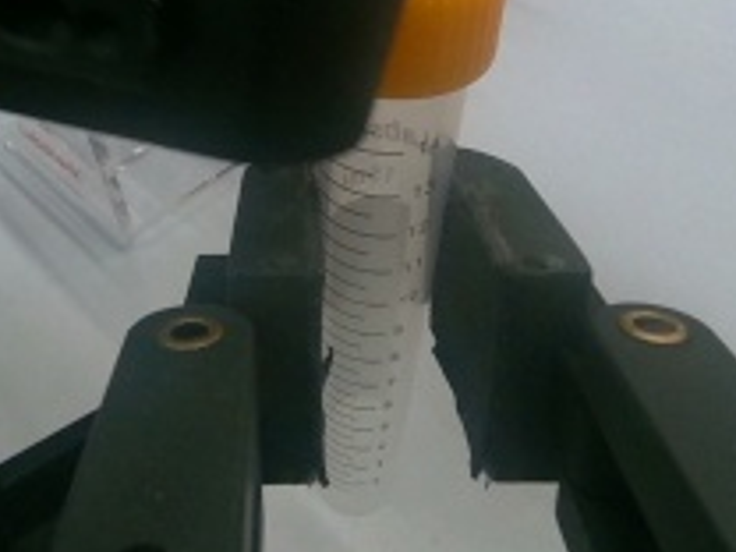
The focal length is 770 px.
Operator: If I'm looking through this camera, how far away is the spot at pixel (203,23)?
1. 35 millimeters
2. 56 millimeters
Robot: 2.
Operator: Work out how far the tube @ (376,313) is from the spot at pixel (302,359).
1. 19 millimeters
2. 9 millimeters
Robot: 1.
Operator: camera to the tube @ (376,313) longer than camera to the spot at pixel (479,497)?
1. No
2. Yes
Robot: 1.
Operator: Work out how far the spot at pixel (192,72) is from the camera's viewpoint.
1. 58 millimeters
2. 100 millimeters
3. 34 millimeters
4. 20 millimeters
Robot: 1.
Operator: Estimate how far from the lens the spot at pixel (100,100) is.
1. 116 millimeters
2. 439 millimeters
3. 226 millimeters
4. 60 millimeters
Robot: 4.
